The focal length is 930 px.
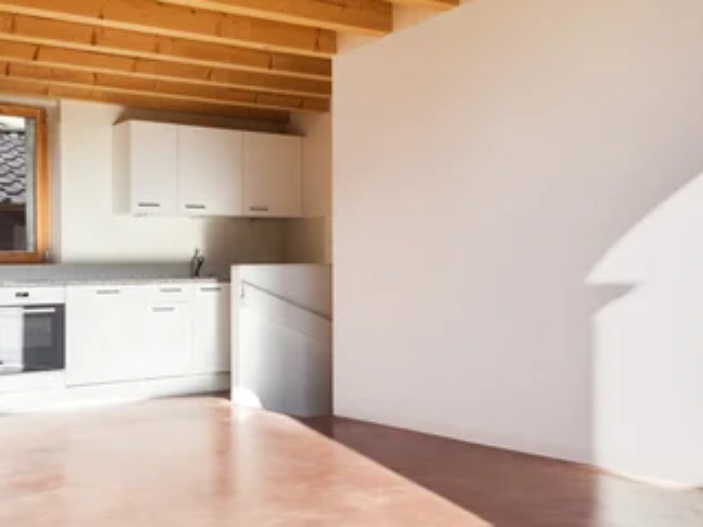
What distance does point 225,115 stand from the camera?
8.35 metres

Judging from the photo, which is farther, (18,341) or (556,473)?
(18,341)

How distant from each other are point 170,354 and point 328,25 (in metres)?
2.96

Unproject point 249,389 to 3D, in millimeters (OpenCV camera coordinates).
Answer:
(-741, 915, 6698)

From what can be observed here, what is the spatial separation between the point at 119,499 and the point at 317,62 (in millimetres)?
3817

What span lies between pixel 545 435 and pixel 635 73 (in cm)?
181

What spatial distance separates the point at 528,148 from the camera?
481cm

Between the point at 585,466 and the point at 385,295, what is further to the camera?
the point at 385,295

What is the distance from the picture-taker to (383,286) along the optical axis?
5813mm

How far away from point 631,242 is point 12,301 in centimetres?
421

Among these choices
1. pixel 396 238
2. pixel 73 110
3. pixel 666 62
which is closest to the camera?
pixel 666 62

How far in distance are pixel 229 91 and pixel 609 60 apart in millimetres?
3817

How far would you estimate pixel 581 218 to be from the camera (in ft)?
14.9

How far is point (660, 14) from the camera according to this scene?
13.7 feet

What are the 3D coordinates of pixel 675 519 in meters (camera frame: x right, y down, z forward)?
(1.21, 0.96, 3.49)

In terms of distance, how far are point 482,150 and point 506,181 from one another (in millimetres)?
253

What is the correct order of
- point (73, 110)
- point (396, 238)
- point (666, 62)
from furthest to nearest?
1. point (73, 110)
2. point (396, 238)
3. point (666, 62)

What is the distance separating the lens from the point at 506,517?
3576mm

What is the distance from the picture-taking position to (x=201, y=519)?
11.8 feet

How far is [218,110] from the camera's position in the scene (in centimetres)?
818

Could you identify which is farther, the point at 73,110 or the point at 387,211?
the point at 73,110

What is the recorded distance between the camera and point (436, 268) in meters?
5.39

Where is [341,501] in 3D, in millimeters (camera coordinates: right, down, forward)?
(-42, 993, 3852)
